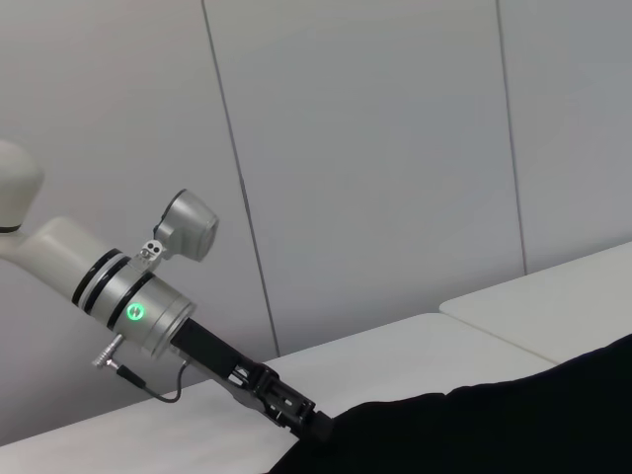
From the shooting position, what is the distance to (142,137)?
0.72 metres

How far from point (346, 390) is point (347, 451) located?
0.416 ft

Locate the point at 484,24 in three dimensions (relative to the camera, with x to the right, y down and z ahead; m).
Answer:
(0.219, -0.289, 0.811)

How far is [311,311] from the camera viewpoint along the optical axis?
821 mm

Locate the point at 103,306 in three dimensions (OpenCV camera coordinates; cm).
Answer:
(-16.2, 5.0, 44.8)

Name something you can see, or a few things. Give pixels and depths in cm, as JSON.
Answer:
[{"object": "pale panelled wall", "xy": [375, 148], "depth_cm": 80.4}]

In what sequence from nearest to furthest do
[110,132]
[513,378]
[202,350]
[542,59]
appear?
[202,350] < [513,378] < [110,132] < [542,59]

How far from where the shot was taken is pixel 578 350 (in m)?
0.61

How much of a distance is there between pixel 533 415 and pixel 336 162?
0.42 m

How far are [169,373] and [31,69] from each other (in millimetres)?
396

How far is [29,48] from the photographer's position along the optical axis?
2.204ft

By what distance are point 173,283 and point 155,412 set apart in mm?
171

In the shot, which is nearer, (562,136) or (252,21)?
(252,21)

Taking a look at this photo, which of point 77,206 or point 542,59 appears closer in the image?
point 77,206

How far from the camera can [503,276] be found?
0.90m

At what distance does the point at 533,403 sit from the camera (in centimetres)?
51.2

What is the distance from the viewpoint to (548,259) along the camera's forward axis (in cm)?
91.3

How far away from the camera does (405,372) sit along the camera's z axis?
63.3 centimetres
